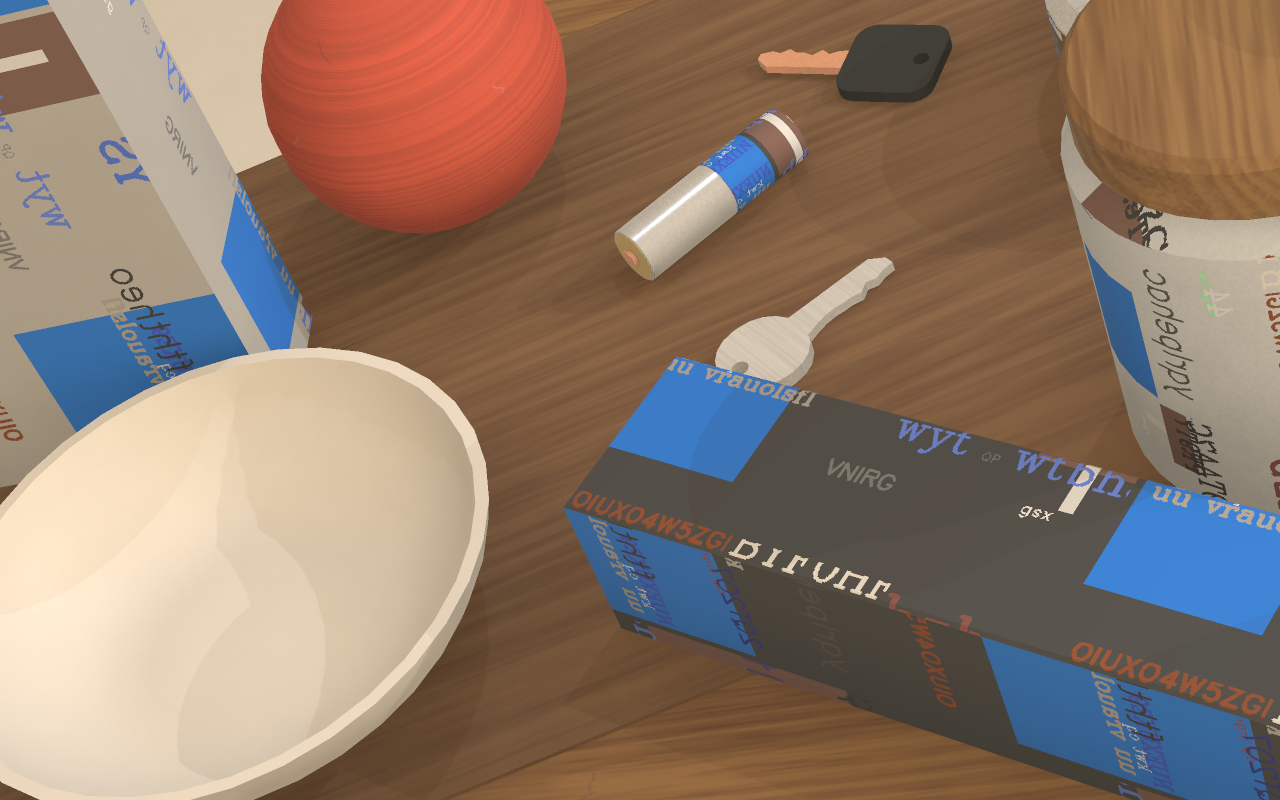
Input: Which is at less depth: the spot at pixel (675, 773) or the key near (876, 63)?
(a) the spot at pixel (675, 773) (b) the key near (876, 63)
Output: a
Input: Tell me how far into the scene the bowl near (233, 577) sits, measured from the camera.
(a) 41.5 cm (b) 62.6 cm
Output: b
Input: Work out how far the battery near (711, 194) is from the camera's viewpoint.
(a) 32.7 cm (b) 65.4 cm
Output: b
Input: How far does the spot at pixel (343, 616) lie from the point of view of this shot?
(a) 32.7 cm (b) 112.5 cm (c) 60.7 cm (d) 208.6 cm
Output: c
